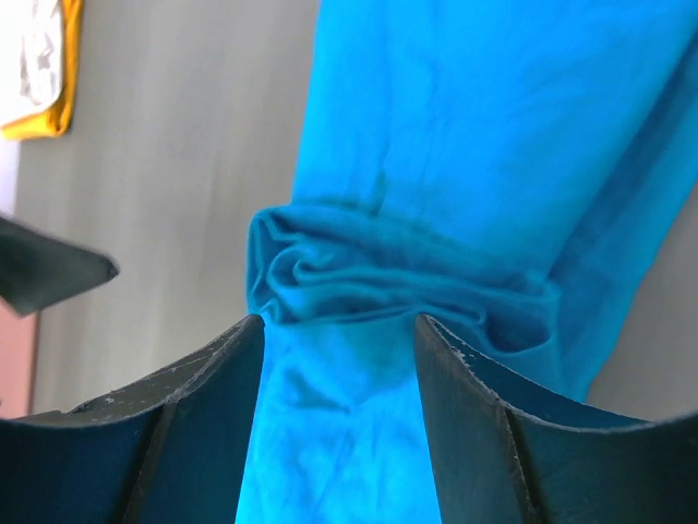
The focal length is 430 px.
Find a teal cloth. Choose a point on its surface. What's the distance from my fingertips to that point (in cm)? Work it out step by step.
Where the fingertips would meet: at (338, 323), depth ~ 14.9 cm
Teal cloth: at (497, 163), depth ~ 15.5 cm
Forward = object depth - fingertip depth = 15.5 - 14.9 = 0.6 cm
Right of the fingertips ~ 5.8 cm
Down from the fingertips ~ -5.7 cm
Distance = sqrt(forward**2 + right**2 + down**2) = sqrt(0.6**2 + 5.8**2 + (-5.7)**2) = 8.2 cm
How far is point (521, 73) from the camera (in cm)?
14.8
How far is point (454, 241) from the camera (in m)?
0.16
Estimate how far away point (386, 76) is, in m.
0.19
